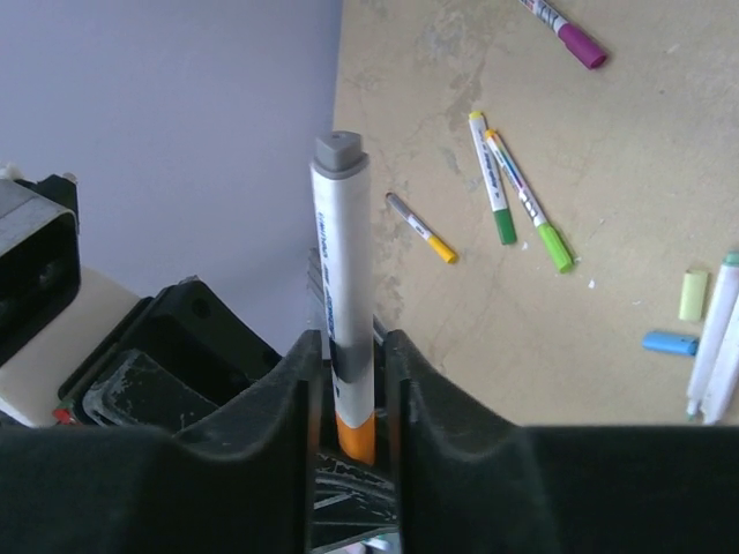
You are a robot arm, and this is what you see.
Taking depth into account, what's the distance between pixel (686, 134) and pixel (655, 259)?
a: 0.038 m b: 0.163 m c: 0.079 m d: 0.018 m
c
Measure how far pixel (284, 66) and pixel (210, 269) are from each other.
a: 0.534 m b: 0.861 m c: 0.331 m
c
Camera distance of pixel (655, 259)?
a: 0.327 m b: 0.093 m c: 0.050 m d: 0.174 m
a
Is distance camera to pixel (210, 269) smaller than 1 m?
a: No b: Yes
b
